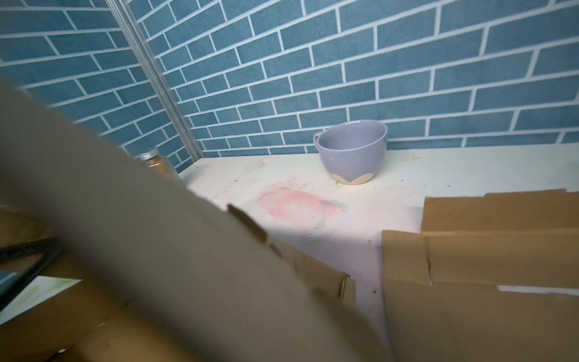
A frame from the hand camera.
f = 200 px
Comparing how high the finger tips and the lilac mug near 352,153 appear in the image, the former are lower.
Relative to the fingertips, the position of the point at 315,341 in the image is lower.
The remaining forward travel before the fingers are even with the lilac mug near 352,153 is 9.3 inches.
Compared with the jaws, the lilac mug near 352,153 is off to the right.
